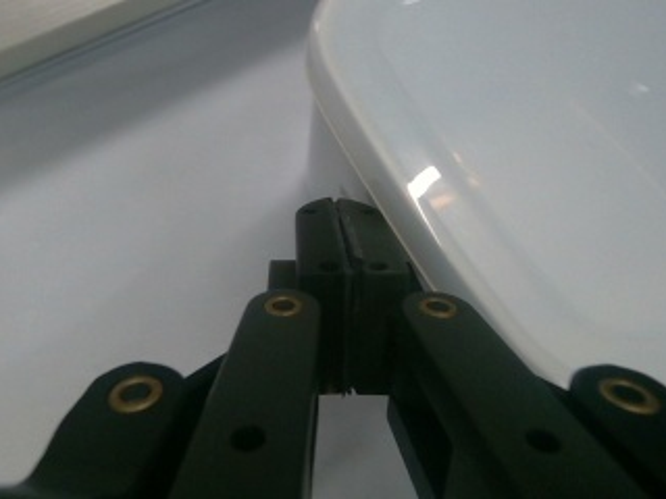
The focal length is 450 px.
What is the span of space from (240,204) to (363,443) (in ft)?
0.269

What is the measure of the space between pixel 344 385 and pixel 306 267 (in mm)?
24

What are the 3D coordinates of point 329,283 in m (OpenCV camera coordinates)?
(-0.001, 0.007, 0.088)

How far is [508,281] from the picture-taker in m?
0.137

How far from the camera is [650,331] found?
0.446 ft

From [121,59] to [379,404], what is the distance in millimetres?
154

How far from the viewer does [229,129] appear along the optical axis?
0.160 m

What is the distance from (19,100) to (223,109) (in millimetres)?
72

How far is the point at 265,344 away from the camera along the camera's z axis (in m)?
0.069

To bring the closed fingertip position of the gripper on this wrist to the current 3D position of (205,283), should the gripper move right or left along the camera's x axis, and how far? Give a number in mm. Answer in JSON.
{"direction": "left", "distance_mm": 42}

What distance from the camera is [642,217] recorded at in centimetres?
16.5

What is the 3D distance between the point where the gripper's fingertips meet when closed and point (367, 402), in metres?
0.041

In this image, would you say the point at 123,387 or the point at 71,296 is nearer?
the point at 123,387

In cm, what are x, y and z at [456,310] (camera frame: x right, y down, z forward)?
(2.1, 1.1, 8.0)

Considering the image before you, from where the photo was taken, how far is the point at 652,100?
7.51 inches

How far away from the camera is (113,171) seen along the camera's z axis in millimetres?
147

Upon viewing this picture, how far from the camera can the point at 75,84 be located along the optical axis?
159 millimetres

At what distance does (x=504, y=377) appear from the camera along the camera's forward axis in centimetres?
6.4

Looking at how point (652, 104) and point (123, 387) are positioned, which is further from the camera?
point (652, 104)

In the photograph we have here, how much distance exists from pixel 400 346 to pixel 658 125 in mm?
170

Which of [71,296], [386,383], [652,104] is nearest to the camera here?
[386,383]

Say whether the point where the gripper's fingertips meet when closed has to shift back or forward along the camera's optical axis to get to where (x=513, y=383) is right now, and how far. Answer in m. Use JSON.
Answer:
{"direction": "back", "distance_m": 0.049}

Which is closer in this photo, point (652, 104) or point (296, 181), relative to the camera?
point (296, 181)

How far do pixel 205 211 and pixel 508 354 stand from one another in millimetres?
106

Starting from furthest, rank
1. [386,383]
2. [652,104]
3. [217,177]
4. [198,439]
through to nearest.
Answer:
[652,104], [217,177], [386,383], [198,439]

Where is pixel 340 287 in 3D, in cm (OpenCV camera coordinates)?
(0.1, 0.7, 8.8)

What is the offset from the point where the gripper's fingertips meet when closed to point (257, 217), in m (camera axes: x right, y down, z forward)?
(-0.028, -0.013, 0.035)
